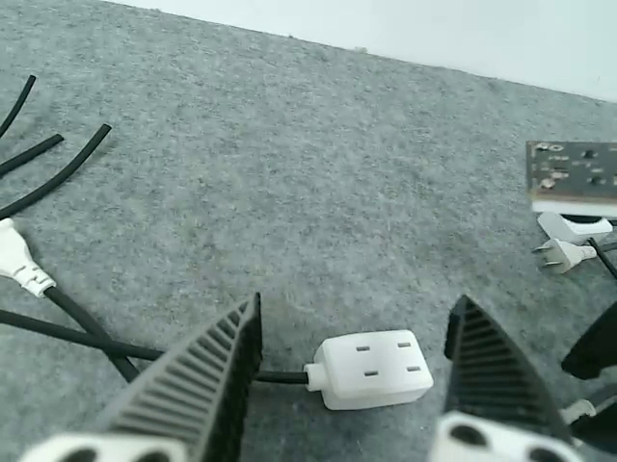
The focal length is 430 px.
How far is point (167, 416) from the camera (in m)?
0.085
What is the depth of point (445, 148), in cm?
36.8
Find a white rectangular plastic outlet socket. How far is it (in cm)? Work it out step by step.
Position in the image: (371, 368)
Opposite edges: (309, 377), (425, 362)
Apparent size = √((425 − 309)² + (377 − 362)²) = 117 px
Real size ≈ 5.4 cm
Depth = focal length × real size / apparent size = 430 × 5.4 / 117 = 19.8 cm
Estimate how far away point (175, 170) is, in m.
0.266
